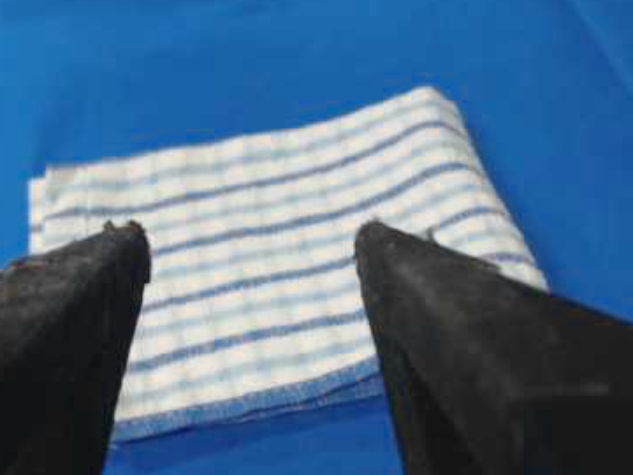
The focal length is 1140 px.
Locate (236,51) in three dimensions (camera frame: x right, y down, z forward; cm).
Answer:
(-3.7, -8.7, 53.3)

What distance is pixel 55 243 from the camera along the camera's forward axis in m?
0.437

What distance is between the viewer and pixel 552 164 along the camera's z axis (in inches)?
18.02

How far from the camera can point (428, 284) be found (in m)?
0.120

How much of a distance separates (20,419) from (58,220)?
0.351m

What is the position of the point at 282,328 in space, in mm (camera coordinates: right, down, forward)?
(-12, 31, 395)

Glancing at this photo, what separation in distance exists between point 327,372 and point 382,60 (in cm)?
18.8

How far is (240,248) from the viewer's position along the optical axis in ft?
1.400

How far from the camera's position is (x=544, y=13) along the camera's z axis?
21.00 inches

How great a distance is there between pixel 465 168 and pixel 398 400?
0.301 metres

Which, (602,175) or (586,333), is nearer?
(586,333)

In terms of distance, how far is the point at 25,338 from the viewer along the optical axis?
10.3 centimetres

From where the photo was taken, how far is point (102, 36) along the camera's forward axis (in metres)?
0.553

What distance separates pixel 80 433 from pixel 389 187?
0.315 metres

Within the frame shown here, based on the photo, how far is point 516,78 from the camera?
50.0 cm

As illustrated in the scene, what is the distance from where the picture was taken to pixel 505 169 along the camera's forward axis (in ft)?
1.501

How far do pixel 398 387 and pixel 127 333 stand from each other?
36mm

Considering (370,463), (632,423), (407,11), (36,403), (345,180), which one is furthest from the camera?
(407,11)

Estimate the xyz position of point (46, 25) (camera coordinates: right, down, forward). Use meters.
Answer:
(-0.135, -0.106, 0.564)

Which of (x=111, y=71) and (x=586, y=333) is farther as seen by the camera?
(x=111, y=71)

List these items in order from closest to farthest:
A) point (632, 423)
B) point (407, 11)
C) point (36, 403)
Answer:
point (632, 423) → point (36, 403) → point (407, 11)

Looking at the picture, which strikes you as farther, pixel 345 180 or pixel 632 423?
pixel 345 180

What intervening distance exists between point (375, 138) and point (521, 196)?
0.202 feet
